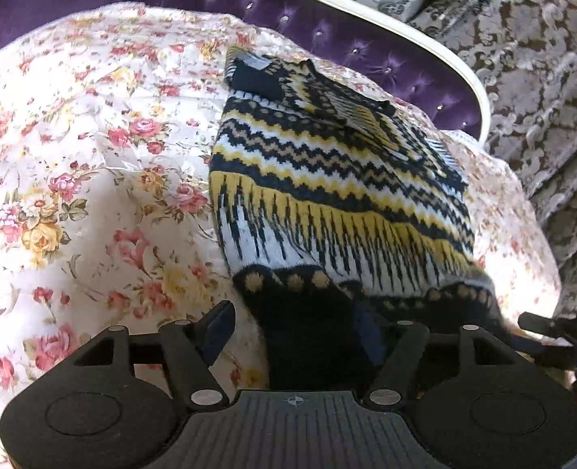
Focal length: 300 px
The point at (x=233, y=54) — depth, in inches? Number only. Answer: 14.2
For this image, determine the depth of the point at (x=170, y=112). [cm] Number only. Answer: 24.4
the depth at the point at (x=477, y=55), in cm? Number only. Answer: 59.6
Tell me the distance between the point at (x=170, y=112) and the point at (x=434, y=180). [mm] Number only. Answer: 347
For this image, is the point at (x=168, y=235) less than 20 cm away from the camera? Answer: yep
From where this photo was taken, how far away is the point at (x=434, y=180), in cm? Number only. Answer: 38.9
